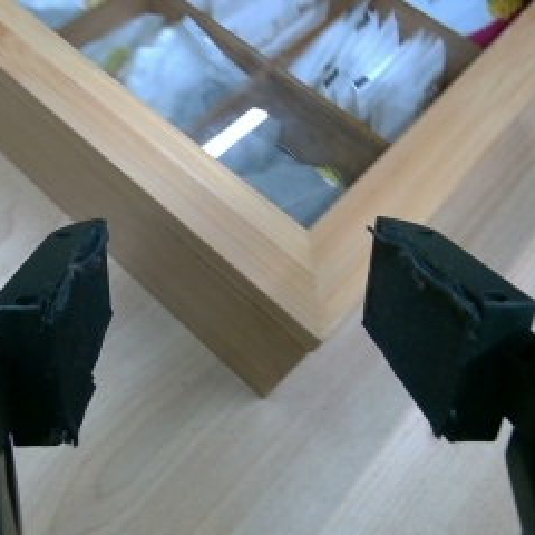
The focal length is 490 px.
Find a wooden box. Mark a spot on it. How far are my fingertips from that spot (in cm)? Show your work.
Where the fingertips would meet: at (250, 276), depth ≈ 11.2 cm
Wooden box: at (257, 277), depth ≈ 13.7 cm
Ahead = object depth - fingertip depth = 13.7 - 11.2 = 2.5 cm
Right of the fingertips ≈ 0.4 cm
Down from the fingertips ≈ 0.1 cm
Distance = √(ahead² + right² + down²) = √(2.5² + 0.4² + 0.1²) = 2.5 cm
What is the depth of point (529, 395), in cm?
7.1
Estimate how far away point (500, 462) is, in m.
0.200
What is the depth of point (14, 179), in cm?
24.4
